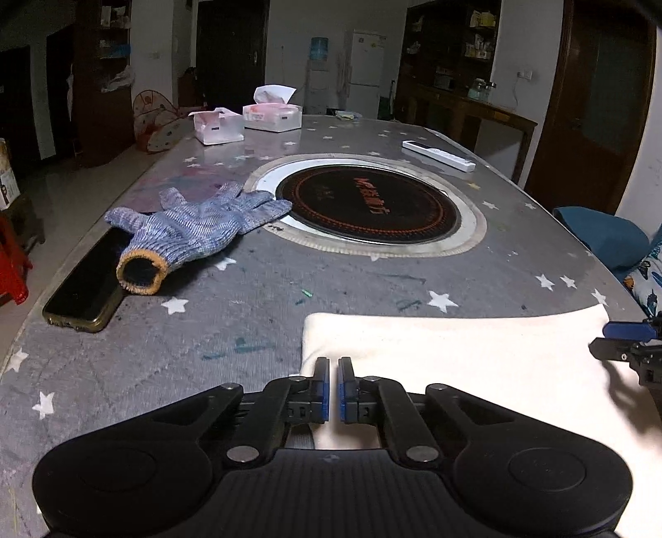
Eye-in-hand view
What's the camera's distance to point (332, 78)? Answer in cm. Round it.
Somewhere near 371 cm.
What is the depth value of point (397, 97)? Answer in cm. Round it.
The camera is 379 cm from point (397, 97).
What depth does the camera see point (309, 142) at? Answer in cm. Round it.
Estimated at 55 cm.
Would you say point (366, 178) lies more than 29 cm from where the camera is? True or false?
True
